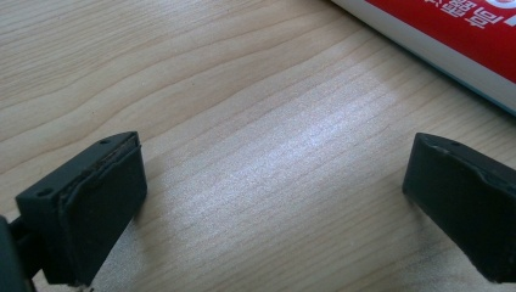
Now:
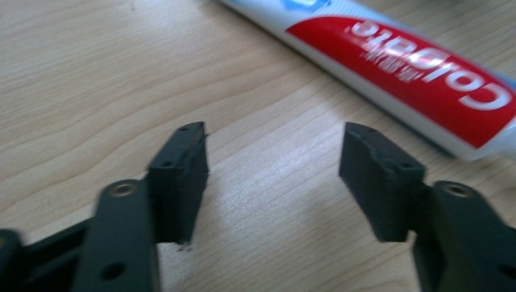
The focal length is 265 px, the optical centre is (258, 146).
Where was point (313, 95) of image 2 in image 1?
[350, 52]
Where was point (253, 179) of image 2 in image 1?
[279, 150]
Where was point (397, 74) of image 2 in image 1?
[467, 18]
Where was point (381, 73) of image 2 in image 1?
[443, 19]
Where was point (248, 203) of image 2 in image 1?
[274, 179]
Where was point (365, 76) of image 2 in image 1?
[420, 24]
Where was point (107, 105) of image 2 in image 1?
[108, 63]
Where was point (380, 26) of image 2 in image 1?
out of view
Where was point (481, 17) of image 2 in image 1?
out of view
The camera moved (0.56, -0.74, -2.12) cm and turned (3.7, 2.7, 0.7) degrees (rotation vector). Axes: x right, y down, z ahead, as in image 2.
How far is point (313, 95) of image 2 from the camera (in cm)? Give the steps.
Match in image 1: (350, 52)
Lens distortion: small
Corrected for the turn = (350, 52) rotated by (-3.7, -2.7, -0.7) degrees = (334, 71)
Parallax in y = 71 - 95 = -24 px
Pixels from centre = 71 - 146 = -75 px
Depth = (focal length · move down - pixels from centre · move ahead) / parallax = (265 · (-0.74) - (-75) · (-2.12)) / (-24) = (-196.1 - 159) / (-24) = -355.1 / (-24) = 14.8 cm
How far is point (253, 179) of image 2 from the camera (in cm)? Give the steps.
Match in image 1: (279, 150)
Lens distortion: small
Corrected for the turn = (279, 150) rotated by (-3.7, -2.7, -0.7) degrees = (267, 167)
Parallax in x = 267 - 253 = 14 px
Pixels from centre = 267 - 258 = 9 px
Depth = (focal length · move right - pixels from centre · move ahead) / parallax = (265 · 0.56 - 9 · (-2.12)) / 14 = (148.4 - (-19.08)) / 14 = 167.48 / 14 = 12.0 cm
